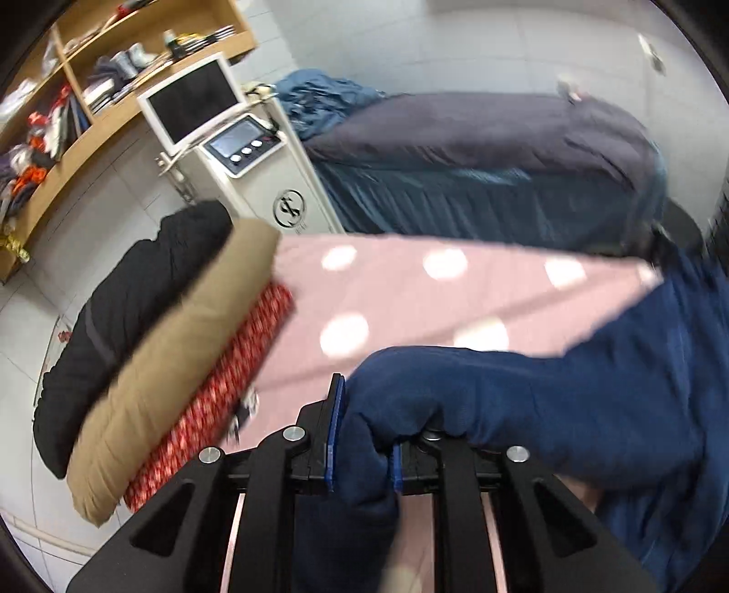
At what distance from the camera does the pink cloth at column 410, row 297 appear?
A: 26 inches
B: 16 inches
B: 16 inches
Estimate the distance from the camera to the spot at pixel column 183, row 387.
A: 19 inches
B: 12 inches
B: 12 inches
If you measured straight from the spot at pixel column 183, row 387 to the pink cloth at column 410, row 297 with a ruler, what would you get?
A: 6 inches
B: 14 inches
B: 14 inches
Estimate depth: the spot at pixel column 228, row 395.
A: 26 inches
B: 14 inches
B: 14 inches
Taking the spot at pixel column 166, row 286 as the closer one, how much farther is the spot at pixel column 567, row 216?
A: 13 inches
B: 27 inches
A: 13 inches
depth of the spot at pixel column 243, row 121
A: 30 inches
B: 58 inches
A: 30 inches
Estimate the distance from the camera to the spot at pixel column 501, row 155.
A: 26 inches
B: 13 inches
A: 26 inches
